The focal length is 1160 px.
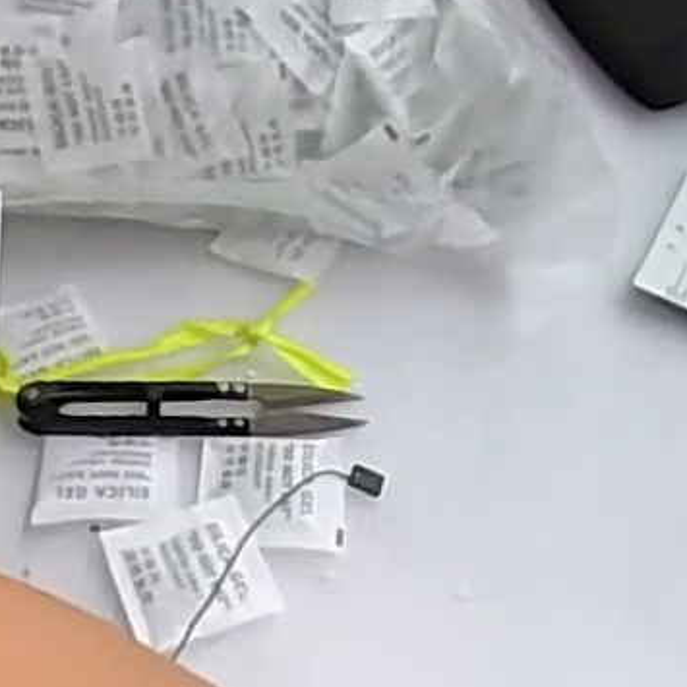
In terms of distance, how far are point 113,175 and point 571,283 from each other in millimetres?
167

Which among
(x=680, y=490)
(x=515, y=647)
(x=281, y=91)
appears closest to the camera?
(x=515, y=647)

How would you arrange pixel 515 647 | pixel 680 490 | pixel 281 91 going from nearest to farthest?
pixel 515 647 < pixel 680 490 < pixel 281 91

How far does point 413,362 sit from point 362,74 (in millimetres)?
104

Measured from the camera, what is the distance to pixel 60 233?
0.423 metres

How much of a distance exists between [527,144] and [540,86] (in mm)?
22

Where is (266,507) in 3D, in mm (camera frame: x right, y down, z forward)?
(-23, 48, 344)

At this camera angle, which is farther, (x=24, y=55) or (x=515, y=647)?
(x=24, y=55)

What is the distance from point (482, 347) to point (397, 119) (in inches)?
3.36

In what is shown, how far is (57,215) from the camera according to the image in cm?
42.1

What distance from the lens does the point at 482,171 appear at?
0.421 meters

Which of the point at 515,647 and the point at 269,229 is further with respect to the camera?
the point at 269,229

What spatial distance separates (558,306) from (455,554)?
0.383 feet

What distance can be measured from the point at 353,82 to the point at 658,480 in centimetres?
17.1

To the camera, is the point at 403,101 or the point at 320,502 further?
the point at 403,101

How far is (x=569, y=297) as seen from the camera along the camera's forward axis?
1.376ft

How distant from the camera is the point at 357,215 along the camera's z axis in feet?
1.323

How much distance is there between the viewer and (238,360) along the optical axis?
0.384m

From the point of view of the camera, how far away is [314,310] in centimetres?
40.6

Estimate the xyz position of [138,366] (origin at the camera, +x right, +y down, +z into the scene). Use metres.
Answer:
(-0.066, 0.007, 0.378)

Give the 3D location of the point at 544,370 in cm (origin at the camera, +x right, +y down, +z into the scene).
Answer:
(6.9, 0.9, 39.8)

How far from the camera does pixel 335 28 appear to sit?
1.335 feet

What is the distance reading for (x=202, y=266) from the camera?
0.423 meters
